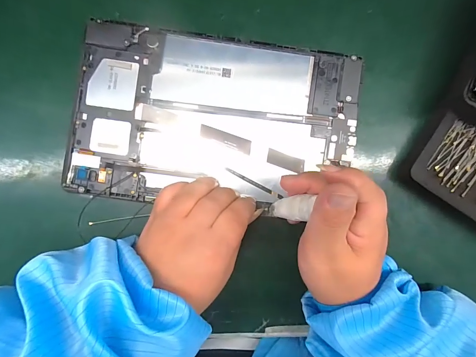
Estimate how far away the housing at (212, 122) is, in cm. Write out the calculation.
Opposite edges: (74, 105), (355, 147)
True size ≈ 24.7 cm
Apparent size = √((355 - 74)² + (147 - 105)²) = 284 px
Focal length ≈ 290 px
Distance from the camera = focal length · true size / apparent size = 290 · 24.7 / 284 = 25.2 cm
